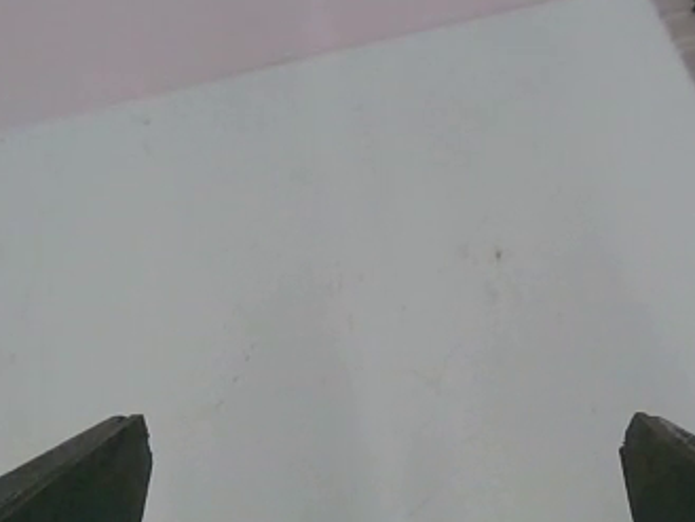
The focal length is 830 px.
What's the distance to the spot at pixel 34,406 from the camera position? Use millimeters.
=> About 547 mm.
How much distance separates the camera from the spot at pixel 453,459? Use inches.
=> Maybe 18.3 in.
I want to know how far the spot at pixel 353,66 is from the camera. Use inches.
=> That's 26.8 in.
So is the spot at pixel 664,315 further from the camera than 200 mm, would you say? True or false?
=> true
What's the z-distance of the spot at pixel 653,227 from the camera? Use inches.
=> That's 20.9 in.
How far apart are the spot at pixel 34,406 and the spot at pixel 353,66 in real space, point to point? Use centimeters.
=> Straight line: 35.4 cm.
